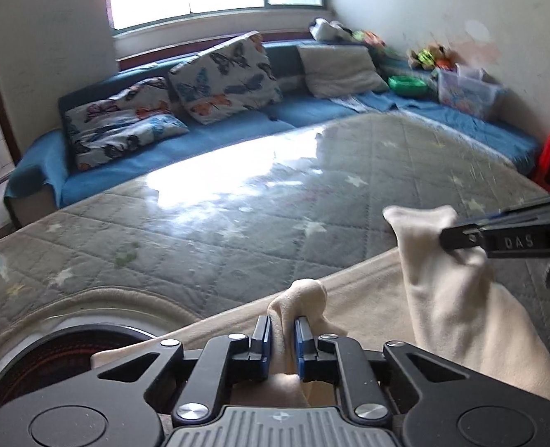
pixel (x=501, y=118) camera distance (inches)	63.4
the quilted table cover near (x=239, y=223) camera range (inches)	11.8
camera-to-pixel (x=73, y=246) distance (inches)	11.6
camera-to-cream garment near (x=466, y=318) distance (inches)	7.0
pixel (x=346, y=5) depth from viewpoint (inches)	95.1
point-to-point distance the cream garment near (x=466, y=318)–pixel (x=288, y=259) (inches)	5.9
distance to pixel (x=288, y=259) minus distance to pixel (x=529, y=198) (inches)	-2.4
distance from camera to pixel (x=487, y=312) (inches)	7.0
